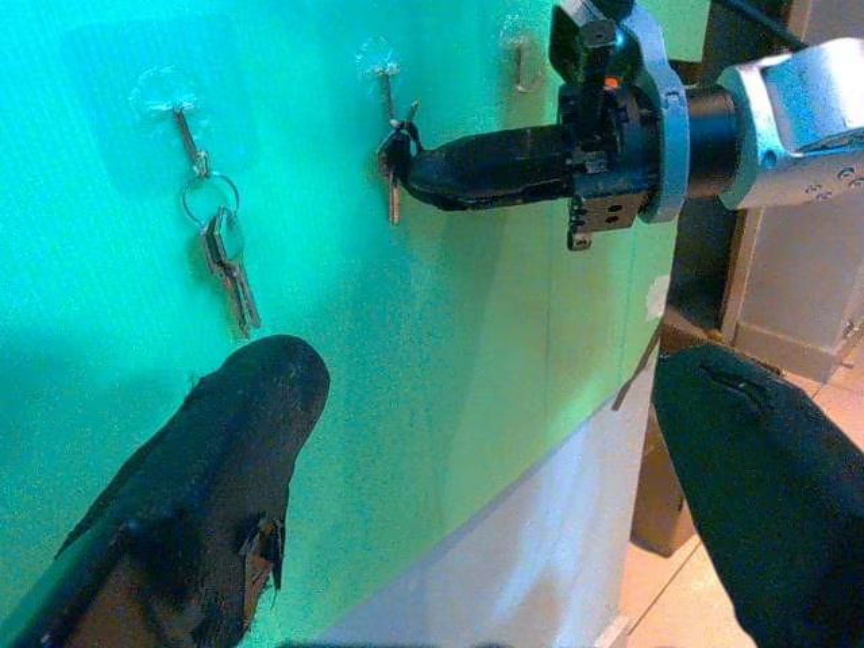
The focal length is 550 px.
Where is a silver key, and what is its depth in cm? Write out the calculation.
Location: (223, 232)
Edges: (217, 212), (241, 332)
Apparent size = sqrt((241 - 217)**2 + (332 - 212)**2) = 122 px
True size ~ 4.7 cm
Depth = focal length * true size / apparent size = 550 * 4.7 / 122 = 21.2 cm
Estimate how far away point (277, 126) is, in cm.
20.6
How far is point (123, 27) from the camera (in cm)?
16.4
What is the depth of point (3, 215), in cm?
15.8
